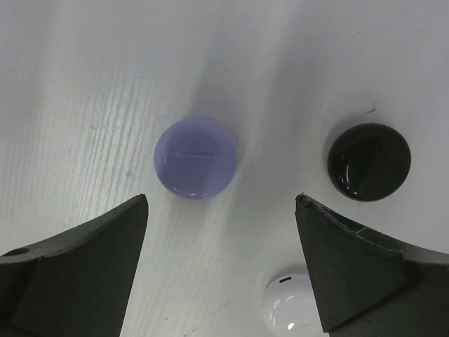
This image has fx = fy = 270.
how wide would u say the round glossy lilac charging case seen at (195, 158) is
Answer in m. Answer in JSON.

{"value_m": 0.049}

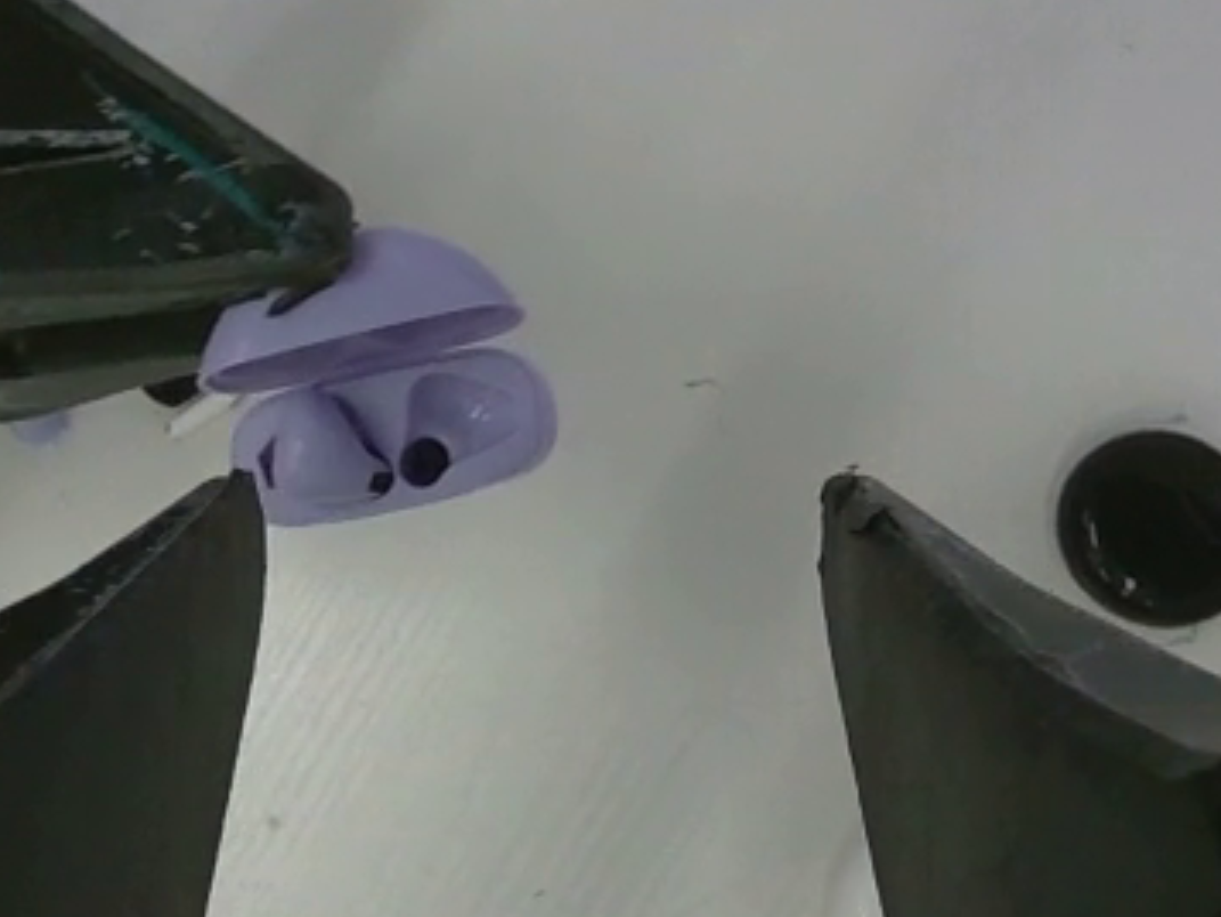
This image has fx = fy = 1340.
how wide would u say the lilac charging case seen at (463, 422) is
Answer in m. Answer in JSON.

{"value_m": 0.043}

